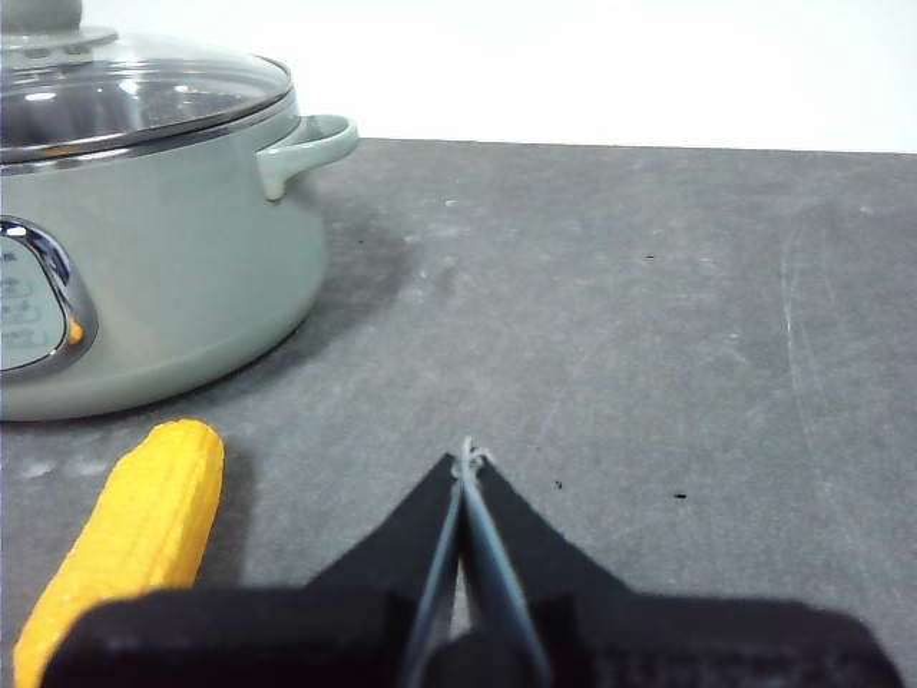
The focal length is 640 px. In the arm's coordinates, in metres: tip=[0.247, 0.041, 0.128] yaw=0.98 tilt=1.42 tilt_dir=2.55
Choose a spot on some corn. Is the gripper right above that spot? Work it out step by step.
Corn: pixel (131, 539)
Where the gripper would land: below the picture
Gap right in the picture: about -0.116 m
Gap up in the picture: about 0.057 m
Picture right, in the arm's axes = (cos(yaw), sin(yaw)) = (cos(0.98), sin(0.98)) = (0.557, 0.830)
Picture up, in the arm's axes = (-sin(yaw), cos(yaw)) = (-0.830, 0.557)
Move = gap right * picture right + gap up * picture up = -0.116 * (0.557, 0.830) + 0.057 * (-0.830, 0.557) = (-0.112, -0.065) m
Target = tip + move = (0.247, 0.041) + (-0.112, -0.065) = (0.135, -0.024) m
Distance to move = sqrt((-0.112)^2 + (-0.065)^2) = 0.129 m
Lined up (within 0.02 m)? 0.129 >= 0.02, so no
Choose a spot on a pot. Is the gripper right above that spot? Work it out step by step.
Pot: pixel (142, 271)
Where the gripper would land: below the picture
Gap right in the picture: about -0.143 m
Gap up in the picture: about 0.157 m
Picture right, in the arm's axes = (cos(yaw), sin(yaw)) = (cos(0.98), sin(0.98)) = (0.557, 0.830)
Picture up, in the arm's axes = (-sin(yaw), cos(yaw)) = (-0.830, 0.557)
Move = gap right * picture right + gap up * picture up = -0.143 * (0.557, 0.830) + 0.157 * (-0.830, 0.557) = (-0.210, -0.031) m
Target = tip + move = (0.247, 0.041) + (-0.210, -0.031) = (0.037, 0.010) m
Distance to move = sqrt((-0.210)^2 + (-0.031)^2) = 0.212 m
Lined up (within 0.02 m)? 0.212 >= 0.02, so no
